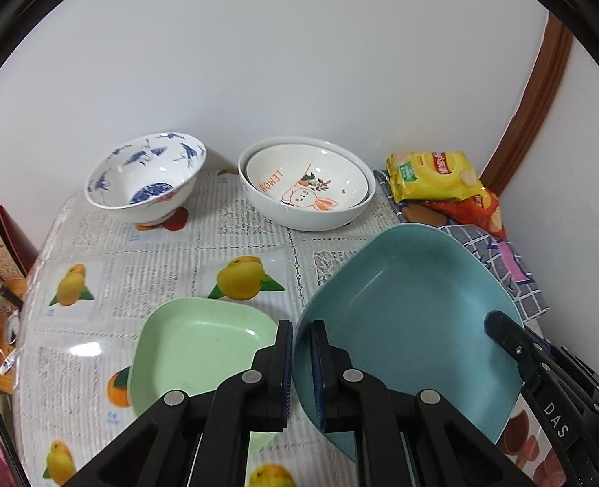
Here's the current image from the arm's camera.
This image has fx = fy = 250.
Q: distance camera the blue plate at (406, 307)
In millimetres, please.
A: 141 millimetres
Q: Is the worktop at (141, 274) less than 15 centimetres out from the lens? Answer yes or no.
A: no
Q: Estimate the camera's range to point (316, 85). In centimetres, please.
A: 34 centimetres
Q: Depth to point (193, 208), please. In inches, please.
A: 14 inches
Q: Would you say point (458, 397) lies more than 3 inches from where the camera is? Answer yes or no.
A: yes
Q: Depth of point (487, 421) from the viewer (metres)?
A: 0.09 metres
